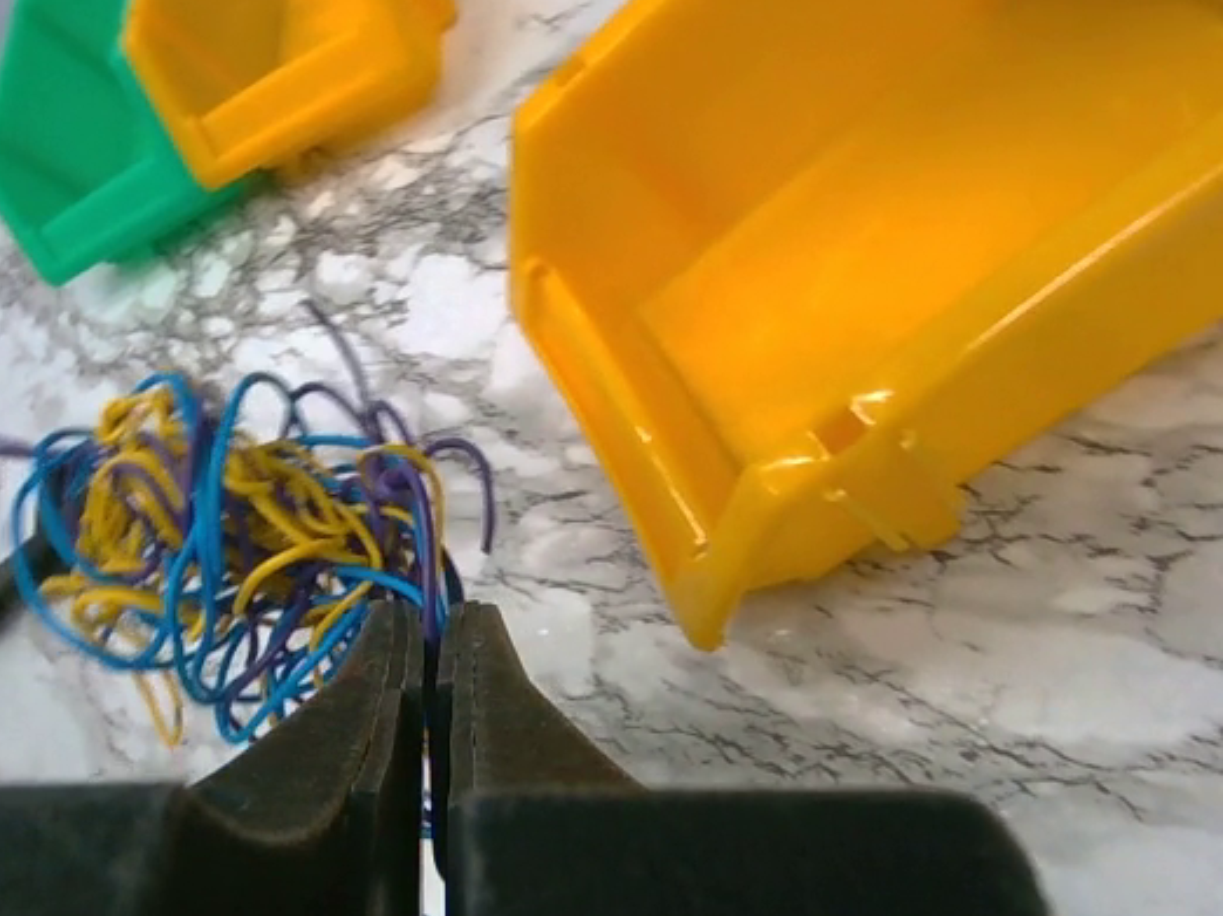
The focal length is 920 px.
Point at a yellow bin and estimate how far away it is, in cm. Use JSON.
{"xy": [268, 22], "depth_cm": 46.1}
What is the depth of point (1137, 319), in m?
0.183
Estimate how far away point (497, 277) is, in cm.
32.5
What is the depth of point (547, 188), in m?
0.229
